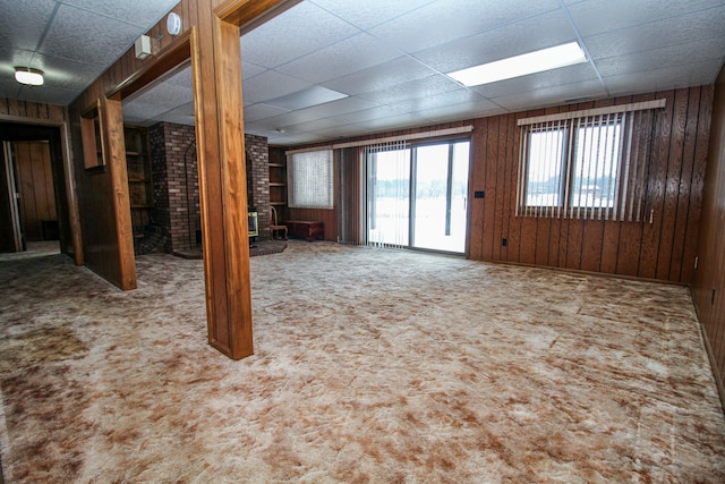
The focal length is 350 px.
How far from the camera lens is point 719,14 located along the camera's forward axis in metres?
2.40

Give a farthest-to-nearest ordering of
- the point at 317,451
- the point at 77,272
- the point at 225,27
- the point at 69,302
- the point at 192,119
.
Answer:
the point at 192,119, the point at 77,272, the point at 69,302, the point at 225,27, the point at 317,451

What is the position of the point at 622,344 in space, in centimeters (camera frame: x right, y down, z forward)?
(196, 77, 260)

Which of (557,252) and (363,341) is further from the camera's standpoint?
(557,252)

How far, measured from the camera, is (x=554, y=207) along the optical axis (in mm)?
5059

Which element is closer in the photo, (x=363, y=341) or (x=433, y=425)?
(x=433, y=425)

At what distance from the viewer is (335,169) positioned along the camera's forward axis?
7.92m

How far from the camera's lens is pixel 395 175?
22.9 feet

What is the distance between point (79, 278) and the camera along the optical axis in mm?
4625

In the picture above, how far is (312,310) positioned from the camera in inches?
133

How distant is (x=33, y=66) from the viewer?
11.4 ft

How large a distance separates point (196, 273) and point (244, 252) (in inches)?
119

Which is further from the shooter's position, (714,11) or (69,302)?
(69,302)

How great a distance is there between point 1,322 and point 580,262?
6.57 metres

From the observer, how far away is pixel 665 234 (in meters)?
4.26

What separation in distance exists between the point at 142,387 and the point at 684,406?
3010 mm

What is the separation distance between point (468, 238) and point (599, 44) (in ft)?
11.5

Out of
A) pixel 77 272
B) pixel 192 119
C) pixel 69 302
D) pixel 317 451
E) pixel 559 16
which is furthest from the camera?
pixel 192 119

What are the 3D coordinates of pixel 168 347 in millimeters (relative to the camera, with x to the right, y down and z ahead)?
(-1426, 774, 2537)

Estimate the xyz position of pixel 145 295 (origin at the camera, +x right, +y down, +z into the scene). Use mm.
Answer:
(-2402, 590, 3826)

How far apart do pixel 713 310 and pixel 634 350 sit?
25.6 inches

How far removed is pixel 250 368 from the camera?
223 centimetres

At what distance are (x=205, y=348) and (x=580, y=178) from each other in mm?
5001
